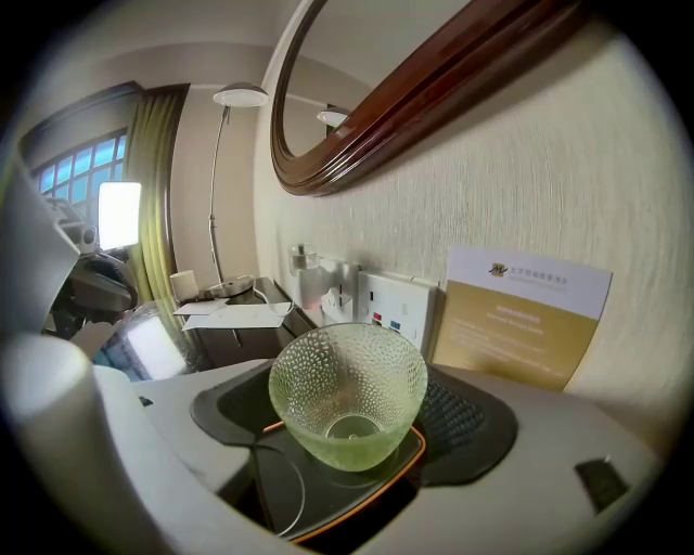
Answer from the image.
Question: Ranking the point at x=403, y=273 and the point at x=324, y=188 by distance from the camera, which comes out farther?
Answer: point at x=324, y=188

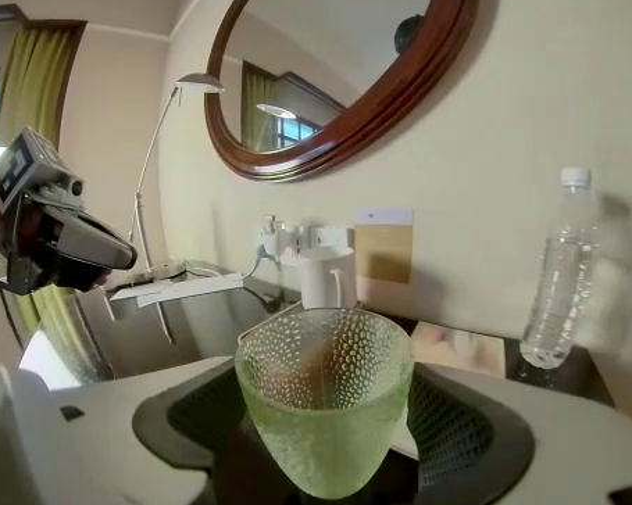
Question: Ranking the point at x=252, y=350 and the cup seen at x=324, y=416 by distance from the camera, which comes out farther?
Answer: point at x=252, y=350

